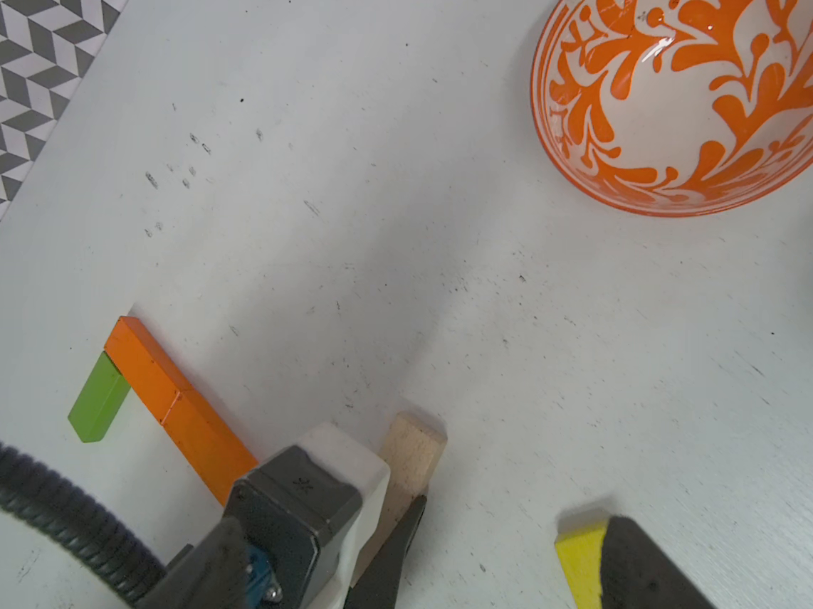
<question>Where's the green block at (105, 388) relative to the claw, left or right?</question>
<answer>left</answer>
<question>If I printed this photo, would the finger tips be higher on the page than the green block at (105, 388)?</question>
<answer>no</answer>
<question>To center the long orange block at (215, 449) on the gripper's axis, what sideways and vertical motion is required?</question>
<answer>left 11 cm, down 14 cm</answer>
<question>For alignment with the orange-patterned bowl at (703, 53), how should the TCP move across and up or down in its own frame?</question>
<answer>right 15 cm, up 7 cm</answer>
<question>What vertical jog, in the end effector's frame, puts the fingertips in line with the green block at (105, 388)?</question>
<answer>down 15 cm</answer>
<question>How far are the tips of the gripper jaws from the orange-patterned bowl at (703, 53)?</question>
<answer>25 cm</answer>
